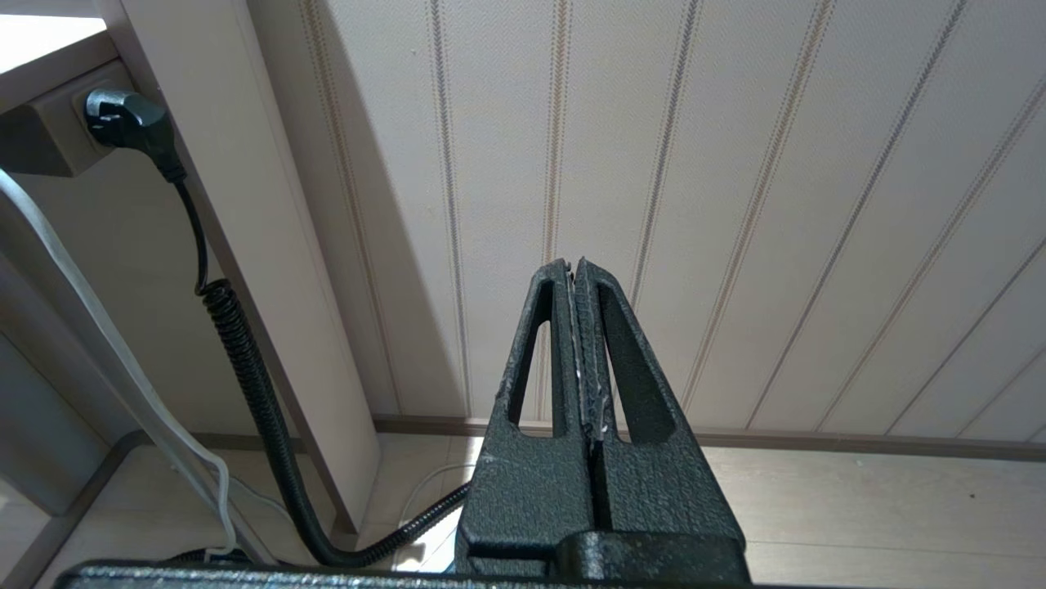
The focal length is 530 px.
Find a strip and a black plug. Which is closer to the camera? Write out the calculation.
Strip: at (932, 60), depth ≈ 45.7 cm
Black plug: at (128, 123), depth ≈ 33.2 cm
Compare the depths: 33.2 < 45.7
Closer to the camera: black plug
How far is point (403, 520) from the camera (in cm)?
83.1
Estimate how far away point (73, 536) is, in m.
0.779
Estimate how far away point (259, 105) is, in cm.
48.7
